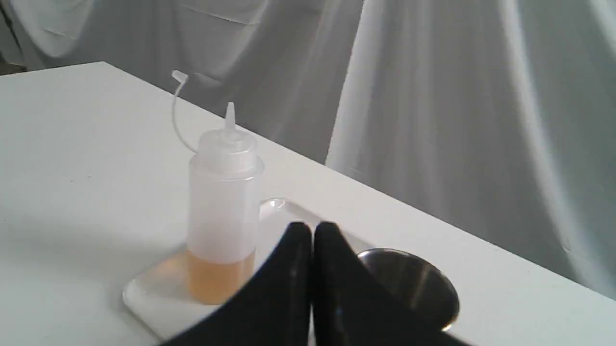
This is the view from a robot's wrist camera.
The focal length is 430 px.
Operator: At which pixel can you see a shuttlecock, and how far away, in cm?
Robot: Not visible
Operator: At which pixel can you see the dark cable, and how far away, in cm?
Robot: Not found
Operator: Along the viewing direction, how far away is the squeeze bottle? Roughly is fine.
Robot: About 39 cm
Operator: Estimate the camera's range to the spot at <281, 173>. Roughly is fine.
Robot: About 68 cm
